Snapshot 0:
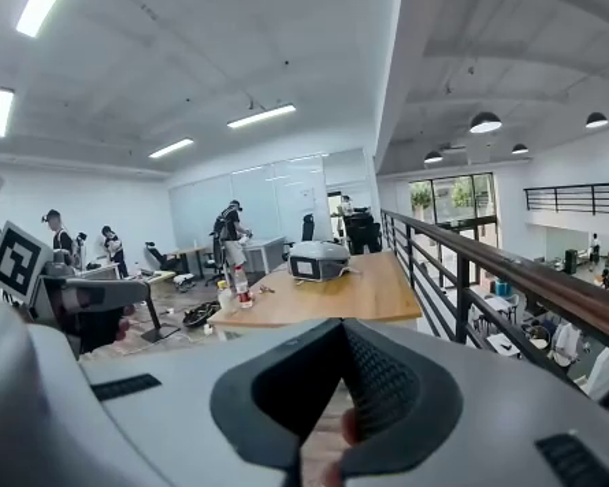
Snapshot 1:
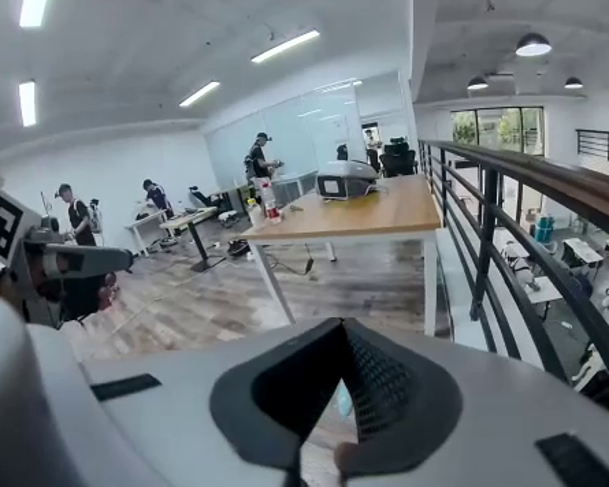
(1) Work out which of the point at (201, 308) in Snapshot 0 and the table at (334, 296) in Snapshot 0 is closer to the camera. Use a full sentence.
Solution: Of the point at (201, 308) in Snapshot 0 and the table at (334, 296) in Snapshot 0, the one in front from the camera's view is the table at (334, 296) in Snapshot 0.
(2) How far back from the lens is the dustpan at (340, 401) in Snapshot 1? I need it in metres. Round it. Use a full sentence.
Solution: The estimated depth of the dustpan at (340, 401) in Snapshot 1 from the camera is 0.9 meters.
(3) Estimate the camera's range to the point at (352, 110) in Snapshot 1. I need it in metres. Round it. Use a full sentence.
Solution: Seen from the camera, the point at (352, 110) in Snapshot 1 lies at a depth of 3.5 meters.
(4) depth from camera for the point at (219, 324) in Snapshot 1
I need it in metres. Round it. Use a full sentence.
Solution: Measured from the camera, the point at (219, 324) in Snapshot 1 is 1.7 meters away.
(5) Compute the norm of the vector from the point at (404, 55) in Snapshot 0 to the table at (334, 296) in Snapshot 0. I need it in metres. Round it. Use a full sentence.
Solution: The distance separating the point at (404, 55) in Snapshot 0 and the table at (334, 296) in Snapshot 0 is roughly 1.6 meters.
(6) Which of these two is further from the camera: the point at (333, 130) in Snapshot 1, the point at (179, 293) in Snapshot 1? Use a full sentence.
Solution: Comparing how far the point at (333, 130) in Snapshot 1 and the point at (179, 293) in Snapshot 1 are from the camera, the farther is the point at (333, 130) in Snapshot 1.
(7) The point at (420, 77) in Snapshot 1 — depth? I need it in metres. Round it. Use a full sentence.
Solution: The camera sees the point at (420, 77) in Snapshot 1 at a depth of 2.5 meters.
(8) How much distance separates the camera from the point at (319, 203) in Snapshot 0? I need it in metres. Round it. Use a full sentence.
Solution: The camera is separated from the point at (319, 203) in Snapshot 0 by 4.3 meters.
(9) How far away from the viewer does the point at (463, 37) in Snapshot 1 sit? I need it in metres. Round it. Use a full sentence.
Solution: The point at (463, 37) in Snapshot 1 sits 2.3 meters from the camera.
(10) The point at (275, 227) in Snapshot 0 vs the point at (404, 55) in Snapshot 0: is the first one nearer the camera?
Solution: no
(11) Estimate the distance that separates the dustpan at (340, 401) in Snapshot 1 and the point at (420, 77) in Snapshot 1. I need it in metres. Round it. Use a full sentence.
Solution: The 3D distance between the dustpan at (340, 401) in Snapshot 1 and the point at (420, 77) in Snapshot 1 comes to 4.3 meters.
